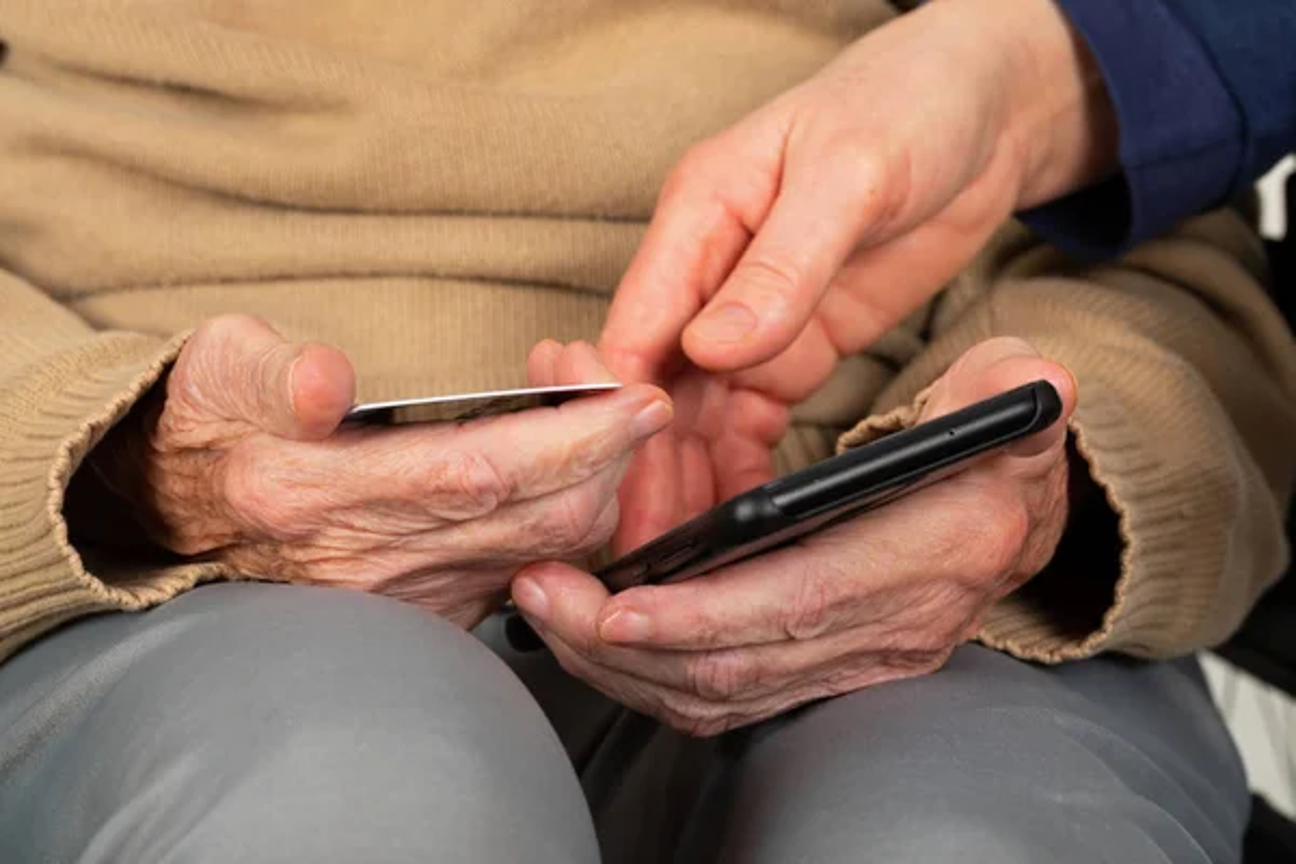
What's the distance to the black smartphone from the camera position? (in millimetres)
530 millimetres

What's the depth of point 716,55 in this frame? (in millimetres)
721 millimetres

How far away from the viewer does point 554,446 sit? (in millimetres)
560 millimetres

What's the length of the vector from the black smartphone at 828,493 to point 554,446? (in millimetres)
77 millimetres

